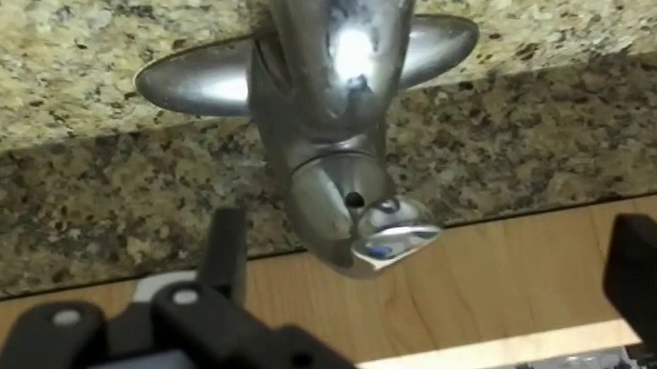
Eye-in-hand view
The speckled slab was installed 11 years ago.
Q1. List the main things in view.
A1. Faucet, speckled stone surface, wood-look panel, black gripper parts

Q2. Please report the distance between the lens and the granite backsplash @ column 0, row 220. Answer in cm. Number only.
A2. 33.3

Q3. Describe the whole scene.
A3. A shiny metal faucet is mounted on a speckled tan and brown stone surface, with a darker stone strip running beside it. Next to the strip is a light brown, wood-look panel. Black gripper parts show at the bottom left and at the right edge.

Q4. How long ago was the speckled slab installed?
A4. It was installed 11 years ago.

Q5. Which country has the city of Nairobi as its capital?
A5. Kenya

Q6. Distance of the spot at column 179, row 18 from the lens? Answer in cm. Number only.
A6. 26.9

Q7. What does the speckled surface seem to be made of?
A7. It seems to be made of granite or a similar stone.

